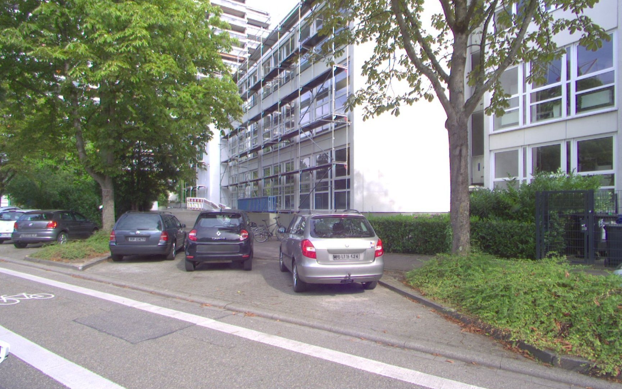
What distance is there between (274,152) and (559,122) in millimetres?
15190

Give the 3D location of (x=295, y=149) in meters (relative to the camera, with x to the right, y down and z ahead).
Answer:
(-0.85, -2.44, 20.22)

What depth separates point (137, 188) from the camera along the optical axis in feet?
67.9

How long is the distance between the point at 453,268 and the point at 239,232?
203 inches

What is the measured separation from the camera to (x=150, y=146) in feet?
64.5

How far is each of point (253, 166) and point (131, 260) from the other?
52.9ft

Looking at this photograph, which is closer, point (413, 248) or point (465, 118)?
point (465, 118)

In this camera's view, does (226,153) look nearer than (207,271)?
No

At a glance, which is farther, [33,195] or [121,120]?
[33,195]

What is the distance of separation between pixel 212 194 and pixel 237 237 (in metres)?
22.7

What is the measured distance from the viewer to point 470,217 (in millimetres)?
6733

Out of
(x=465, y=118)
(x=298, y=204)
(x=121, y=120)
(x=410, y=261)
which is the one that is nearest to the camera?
(x=465, y=118)

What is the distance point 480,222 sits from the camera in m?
10.5

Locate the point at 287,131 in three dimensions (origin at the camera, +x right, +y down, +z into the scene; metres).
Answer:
(-1.39, -3.62, 21.52)

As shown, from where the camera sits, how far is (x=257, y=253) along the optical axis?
41.9ft

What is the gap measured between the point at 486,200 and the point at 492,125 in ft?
25.1

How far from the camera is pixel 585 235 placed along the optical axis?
10.2 metres

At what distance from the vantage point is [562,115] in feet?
48.8

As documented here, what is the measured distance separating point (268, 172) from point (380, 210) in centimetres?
1120

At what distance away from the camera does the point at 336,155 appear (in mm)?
16839

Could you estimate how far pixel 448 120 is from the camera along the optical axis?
22.8 feet

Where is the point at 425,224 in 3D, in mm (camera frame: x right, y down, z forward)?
(3634, 935, 11114)

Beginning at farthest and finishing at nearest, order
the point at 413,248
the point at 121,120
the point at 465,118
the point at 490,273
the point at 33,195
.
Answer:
the point at 33,195 > the point at 121,120 > the point at 413,248 > the point at 465,118 > the point at 490,273
